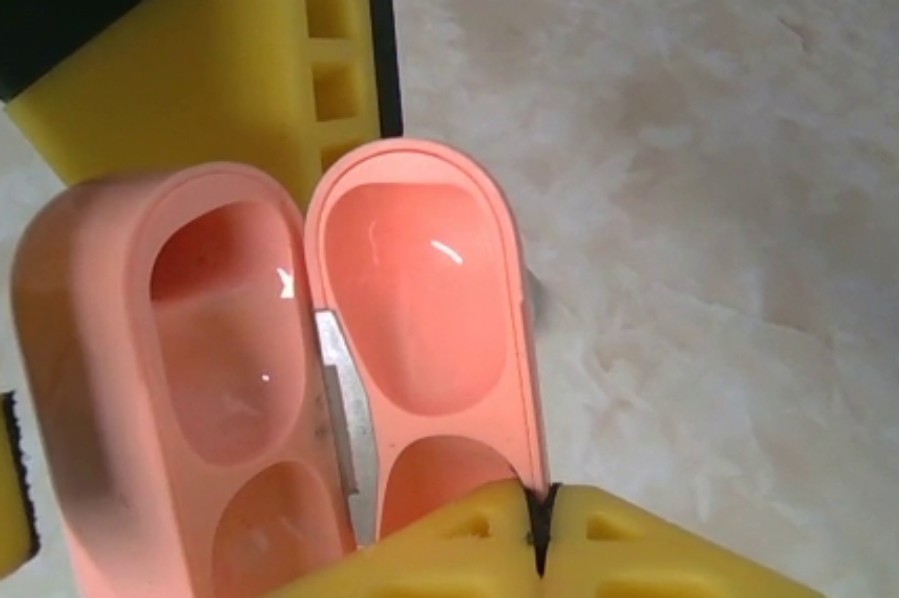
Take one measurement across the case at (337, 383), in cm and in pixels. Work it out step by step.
Physical size ≈ 4.8 cm
Edge pixels: (48, 453), (530, 337)
Size in the image = √((530 - 48)² + (453 - 337)²) = 496 px
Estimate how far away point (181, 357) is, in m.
0.078
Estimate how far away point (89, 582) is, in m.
0.083
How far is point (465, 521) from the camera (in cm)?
8.1
